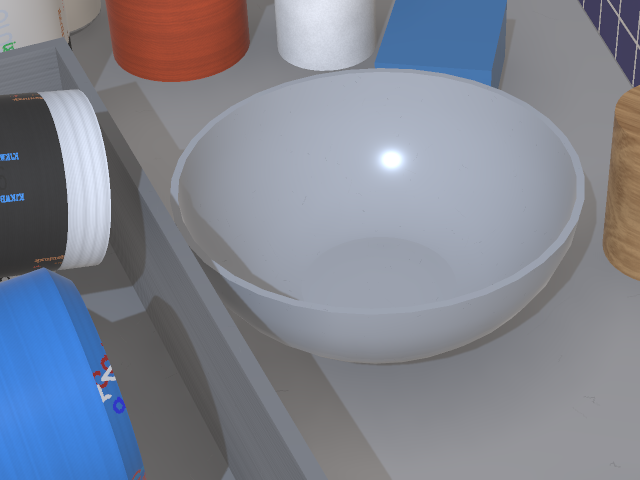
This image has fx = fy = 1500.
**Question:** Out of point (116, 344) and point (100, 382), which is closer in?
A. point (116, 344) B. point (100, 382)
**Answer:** B

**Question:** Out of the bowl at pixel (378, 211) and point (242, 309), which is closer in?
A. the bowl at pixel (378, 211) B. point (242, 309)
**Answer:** B

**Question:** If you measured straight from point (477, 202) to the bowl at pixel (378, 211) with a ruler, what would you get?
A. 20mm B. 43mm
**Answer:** B

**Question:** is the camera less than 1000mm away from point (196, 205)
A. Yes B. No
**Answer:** A

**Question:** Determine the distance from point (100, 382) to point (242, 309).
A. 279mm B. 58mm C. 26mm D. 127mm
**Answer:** D

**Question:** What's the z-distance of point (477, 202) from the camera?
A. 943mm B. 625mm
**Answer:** B

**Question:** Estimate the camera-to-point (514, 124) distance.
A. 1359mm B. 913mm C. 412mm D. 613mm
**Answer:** D

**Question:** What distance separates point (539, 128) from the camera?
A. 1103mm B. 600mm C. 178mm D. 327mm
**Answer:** B

